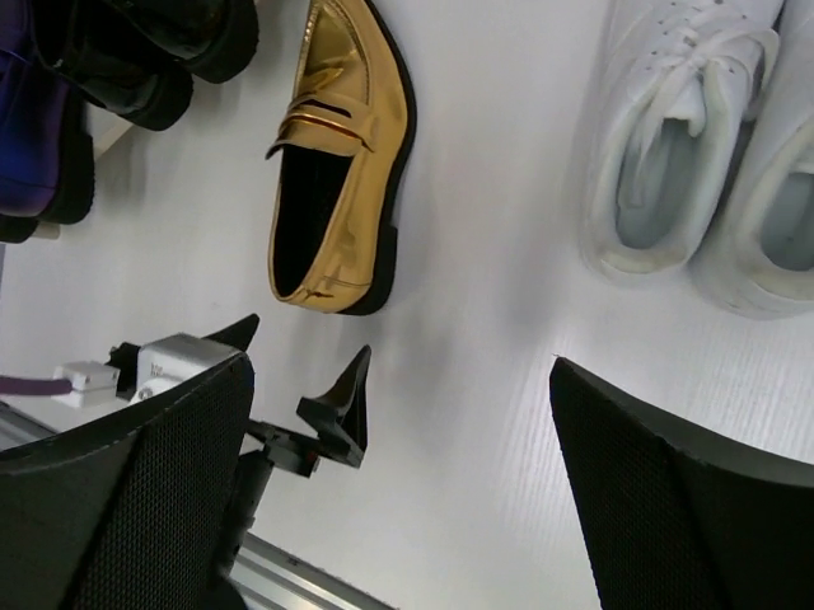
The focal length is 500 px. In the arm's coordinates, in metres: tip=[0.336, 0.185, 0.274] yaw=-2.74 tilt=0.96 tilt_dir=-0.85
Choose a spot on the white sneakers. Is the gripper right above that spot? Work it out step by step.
White sneakers: pixel (674, 140)
Spot straight below the gripper: (541, 334)
Offset right in the picture ≈ 0.090 m
Offset up in the picture ≈ 0.128 m
Picture right, in the arm's axes = (cos(yaw), sin(yaw)) = (cos(-2.74), sin(-2.74)) = (-0.920, -0.391)
Picture up, in the arm's axes = (-sin(yaw), cos(yaw)) = (0.391, -0.920)
Move = offset right × picture right + offset up × picture up = 0.090 × (-0.920, -0.391) + 0.128 × (0.391, -0.920) = (-0.033, -0.153) m
Goal = tip + move = (0.336, 0.185) + (-0.033, -0.153) = (0.303, 0.032) m
Length of the move = √((-0.033)² + (-0.153)²) = 0.157 m
Lined up (within 0.02 m)? 0.157 ≥ 0.02, so no
